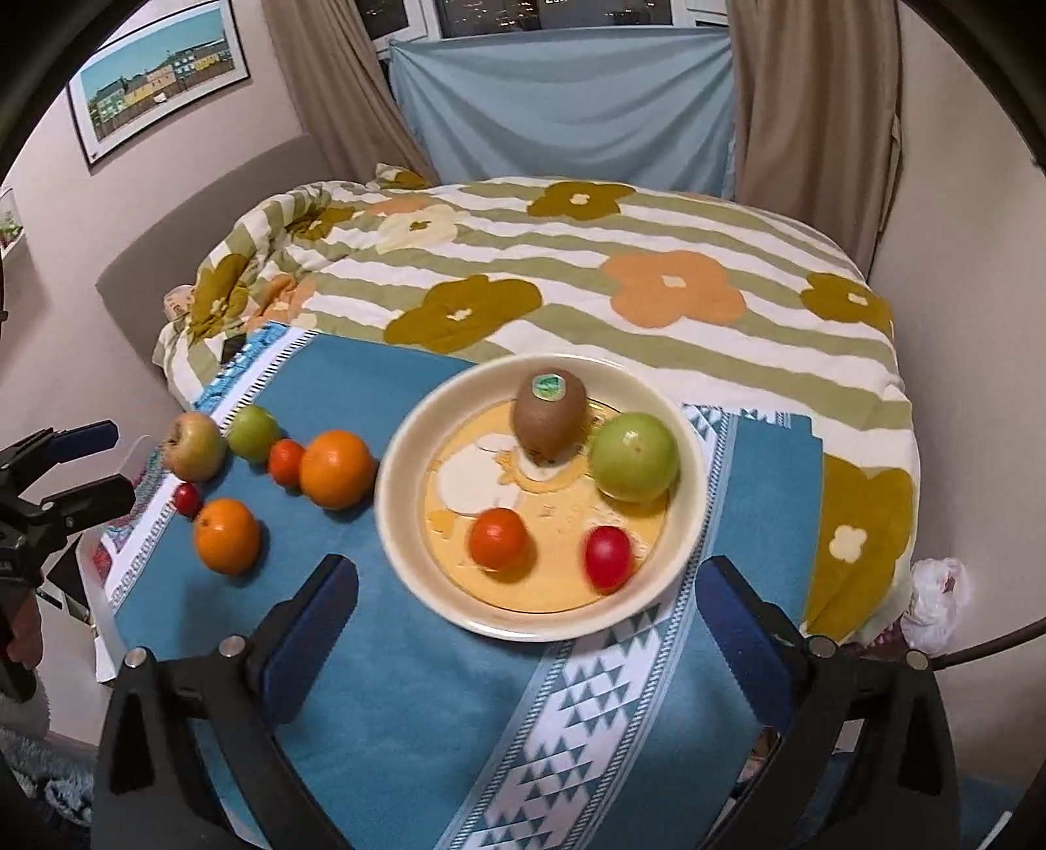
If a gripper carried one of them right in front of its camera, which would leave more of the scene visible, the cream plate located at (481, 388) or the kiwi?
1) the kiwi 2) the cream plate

1) the kiwi

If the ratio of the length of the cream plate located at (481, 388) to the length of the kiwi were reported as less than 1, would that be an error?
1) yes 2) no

1) yes

